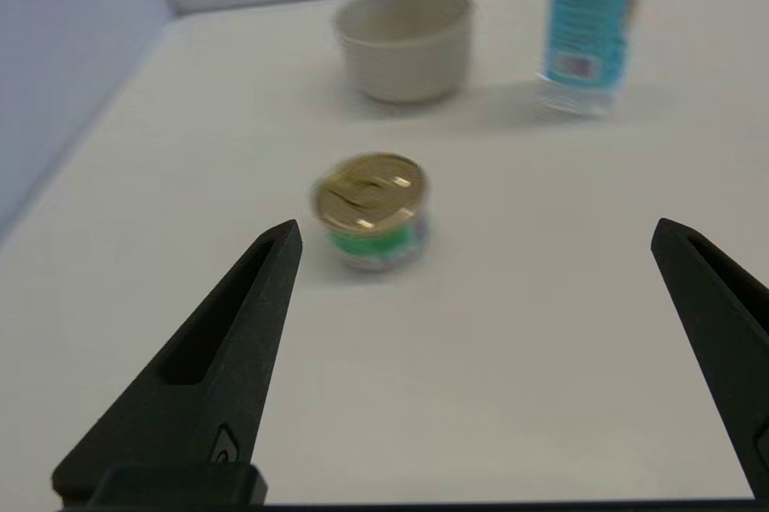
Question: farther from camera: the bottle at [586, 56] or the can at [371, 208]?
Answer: The bottle.

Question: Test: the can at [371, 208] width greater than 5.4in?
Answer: Nope.

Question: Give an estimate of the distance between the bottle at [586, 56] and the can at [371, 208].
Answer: Approx. 190mm.

